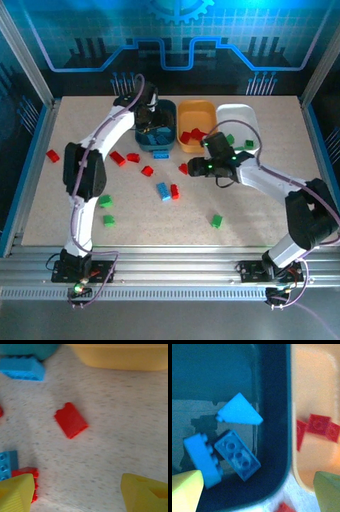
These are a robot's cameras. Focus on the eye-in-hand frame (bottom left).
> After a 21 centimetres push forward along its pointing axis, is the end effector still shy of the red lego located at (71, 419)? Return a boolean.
false
